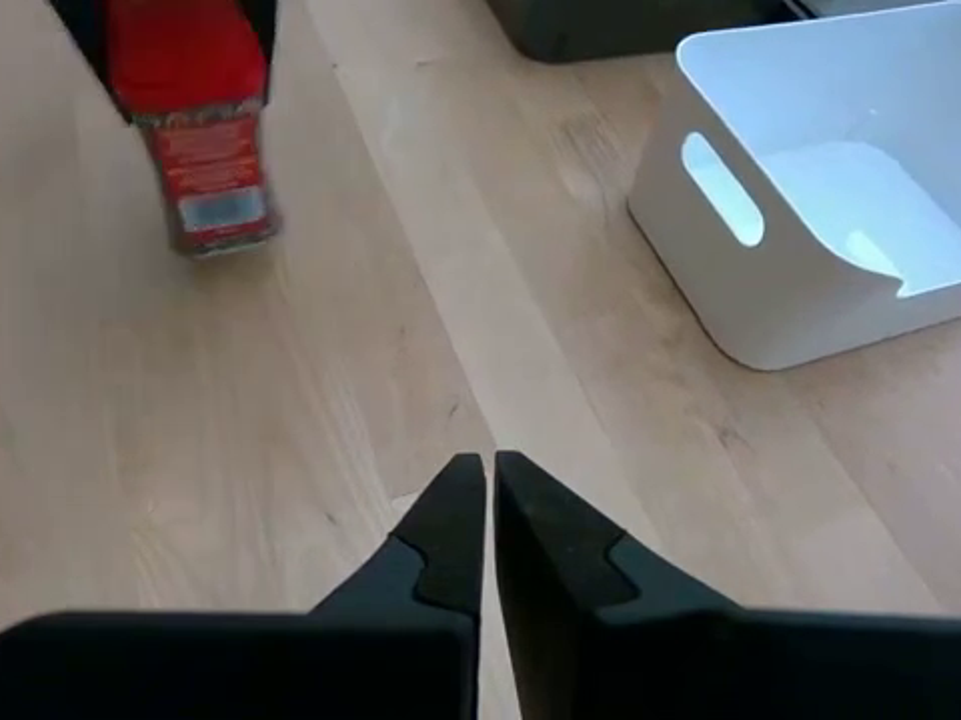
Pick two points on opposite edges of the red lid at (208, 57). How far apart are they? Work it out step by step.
Real span ≈ 5.0 cm
Edges: (111, 57), (263, 57)
Span in pixels = 263 - 111 = 152 px
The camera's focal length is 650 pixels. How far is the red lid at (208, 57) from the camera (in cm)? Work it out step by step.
Distance from the camera = focal length * real span / span in pixels = 650 * 5.0 / 152 = 21.4 cm
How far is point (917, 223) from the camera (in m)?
0.354
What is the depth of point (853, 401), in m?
0.294
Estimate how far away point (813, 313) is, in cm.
25.2
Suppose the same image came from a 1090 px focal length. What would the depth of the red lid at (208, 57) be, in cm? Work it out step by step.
Distance from the camera = focal length * real span / span in pixels = 1090 * 5.0 / 152 = 35.9 cm
